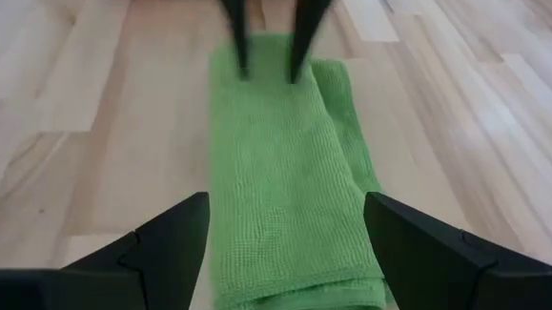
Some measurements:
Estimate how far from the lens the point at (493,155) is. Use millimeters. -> 237
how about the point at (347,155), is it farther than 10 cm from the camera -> Yes.
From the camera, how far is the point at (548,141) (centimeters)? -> 25.1
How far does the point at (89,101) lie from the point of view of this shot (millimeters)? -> 231
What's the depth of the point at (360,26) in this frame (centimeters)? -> 32.3
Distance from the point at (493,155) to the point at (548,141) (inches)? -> 2.2
